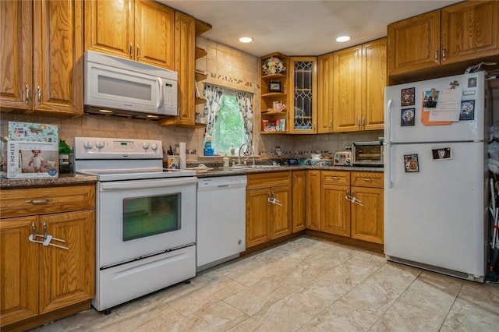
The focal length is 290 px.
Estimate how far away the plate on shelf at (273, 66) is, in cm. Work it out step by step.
Endpoints: (261, 66), (285, 66)
Physical size ≈ 31.5 cm
Size in the image = 285 - 261 = 24 px
Distance = focal length · physical size / size in the image = 290 · 31.5 / 24 = 380.6 cm
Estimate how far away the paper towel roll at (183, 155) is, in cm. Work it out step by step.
Endpoints: (182, 142), (182, 169)
Physical size ≈ 27.0 cm
Size in the image = 169 - 142 = 27 px
Distance = focal length · physical size / size in the image = 290 · 27.0 / 27 = 290.0 cm
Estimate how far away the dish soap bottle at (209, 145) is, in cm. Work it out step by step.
Endpoints: (208, 135), (208, 156)
Physical size ≈ 24.4 cm
Size in the image = 156 - 135 = 21 px
Distance = focal length · physical size / size in the image = 290 · 24.4 / 21 = 337.0 cm
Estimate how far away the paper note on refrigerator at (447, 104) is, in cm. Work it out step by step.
Endpoints: (446, 88), (446, 122)
Physical size ≈ 27.6 cm
Size in the image = 122 - 88 = 34 px
Distance = focal length · physical size / size in the image = 290 · 27.6 / 34 = 235.4 cm
